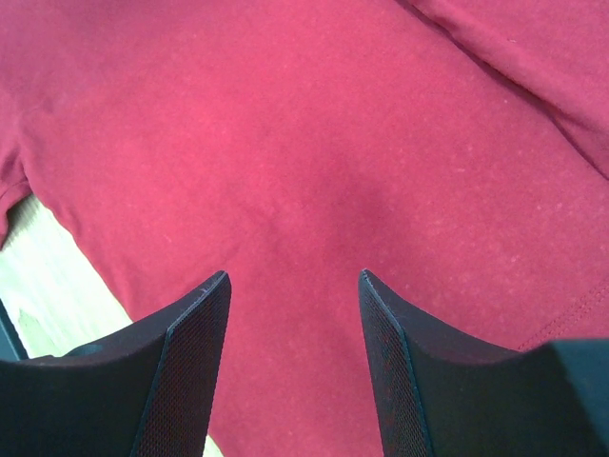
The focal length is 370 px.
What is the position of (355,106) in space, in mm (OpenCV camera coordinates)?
(33, -85, 254)

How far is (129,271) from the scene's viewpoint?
300mm

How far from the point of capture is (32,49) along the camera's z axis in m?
0.338

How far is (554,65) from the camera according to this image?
221 millimetres

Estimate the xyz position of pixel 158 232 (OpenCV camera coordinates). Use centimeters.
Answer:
(-11.7, 0.2, 29.4)

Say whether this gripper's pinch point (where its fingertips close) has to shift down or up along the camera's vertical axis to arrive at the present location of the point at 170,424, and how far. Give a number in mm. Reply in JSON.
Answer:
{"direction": "down", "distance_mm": 25}

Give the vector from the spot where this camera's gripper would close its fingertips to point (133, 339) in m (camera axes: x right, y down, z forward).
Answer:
(-0.033, 0.005, -0.066)

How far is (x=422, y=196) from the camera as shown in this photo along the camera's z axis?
240mm

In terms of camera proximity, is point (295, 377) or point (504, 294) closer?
point (504, 294)

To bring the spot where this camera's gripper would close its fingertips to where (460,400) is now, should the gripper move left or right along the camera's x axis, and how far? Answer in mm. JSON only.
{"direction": "right", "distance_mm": 28}

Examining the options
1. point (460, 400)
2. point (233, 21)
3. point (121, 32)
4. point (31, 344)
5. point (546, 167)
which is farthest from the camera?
point (31, 344)

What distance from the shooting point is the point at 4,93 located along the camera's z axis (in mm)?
346

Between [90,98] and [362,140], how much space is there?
0.781 feet

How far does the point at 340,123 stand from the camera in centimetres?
25.6

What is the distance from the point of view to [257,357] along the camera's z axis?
26.8cm

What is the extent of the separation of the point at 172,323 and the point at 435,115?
0.689 ft

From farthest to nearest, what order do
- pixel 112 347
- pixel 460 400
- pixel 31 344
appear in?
1. pixel 31 344
2. pixel 112 347
3. pixel 460 400

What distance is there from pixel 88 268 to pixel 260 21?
0.244m

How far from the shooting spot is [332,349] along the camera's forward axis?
25.3cm

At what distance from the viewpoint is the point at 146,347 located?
7.7 cm

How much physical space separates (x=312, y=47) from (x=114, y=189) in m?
0.194

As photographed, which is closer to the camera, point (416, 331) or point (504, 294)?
point (416, 331)

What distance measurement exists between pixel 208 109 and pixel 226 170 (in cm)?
5.1

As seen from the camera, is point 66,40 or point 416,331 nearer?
point 416,331

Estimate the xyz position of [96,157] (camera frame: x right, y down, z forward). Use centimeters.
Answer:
(-17.8, -6.2, 31.3)

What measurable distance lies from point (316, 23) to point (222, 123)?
0.098m

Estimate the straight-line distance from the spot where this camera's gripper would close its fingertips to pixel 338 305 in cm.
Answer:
11.2
